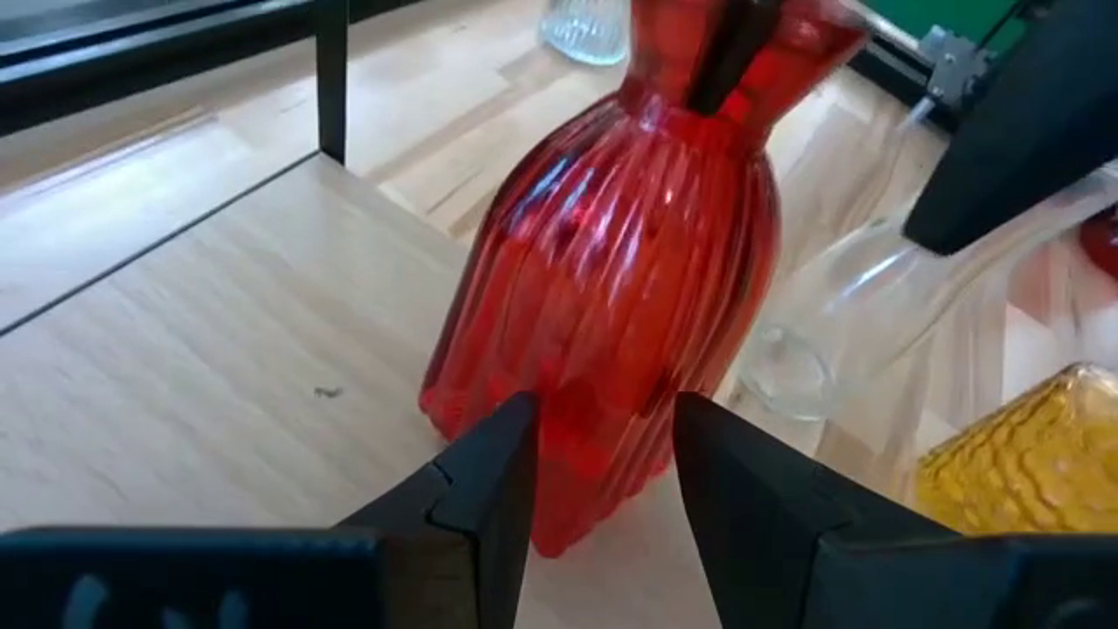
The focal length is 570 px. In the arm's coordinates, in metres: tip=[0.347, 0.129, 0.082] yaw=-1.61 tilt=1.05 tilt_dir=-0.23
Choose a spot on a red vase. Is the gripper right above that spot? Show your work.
Red vase: at (619, 269)
Going straight down, the gripper lands at: (614, 418)
Offset right in the picture: about -0.009 m
Offset up in the picture: about 0.014 m
Picture right, in the arm's axes = (cos(yaw), sin(yaw)) = (cos(-1.61), sin(-1.61)) = (-0.039, -0.999)
Picture up, in the arm's axes = (-sin(yaw), cos(yaw)) = (0.999, -0.039)
Move = offset right * picture right + offset up * picture up = -0.009 * (-0.039, -0.999) + 0.014 * (0.999, -0.039) = (0.014, 0.008) m
Goal = tip + move = (0.347, 0.129) + (0.014, 0.008) = (0.361, 0.137) m
Length of the move = sqrt(0.014^2 + 0.008^2) = 0.016 m
Lined up (within 0.02 m)? 0.016 < 0.02, so yes
